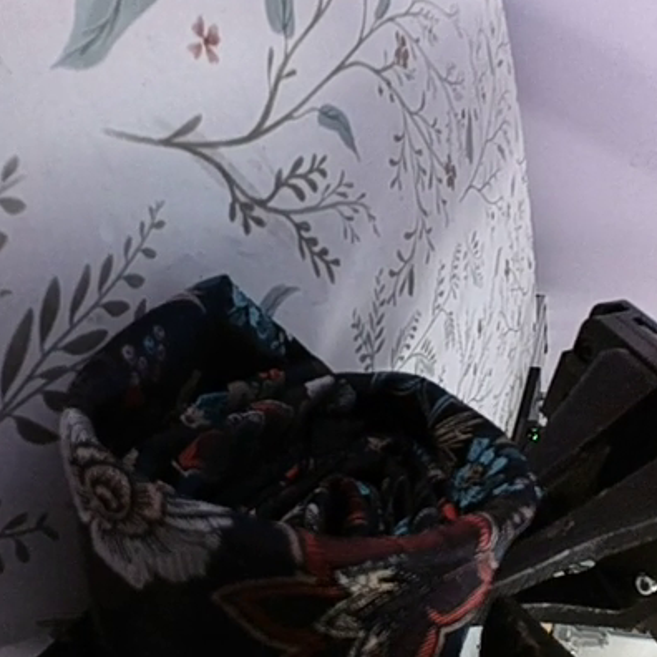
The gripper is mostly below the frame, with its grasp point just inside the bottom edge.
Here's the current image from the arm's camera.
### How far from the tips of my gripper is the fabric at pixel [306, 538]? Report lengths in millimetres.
It's 54 millimetres.

